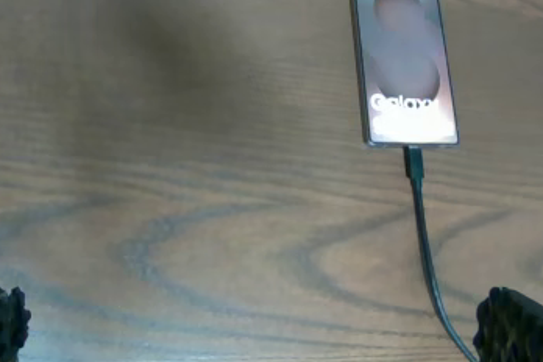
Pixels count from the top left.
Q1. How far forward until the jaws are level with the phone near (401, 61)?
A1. Approx. 0.321 meters

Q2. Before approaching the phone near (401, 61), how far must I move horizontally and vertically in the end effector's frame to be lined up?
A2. 0.119 meters to the right / 0.051 meters down

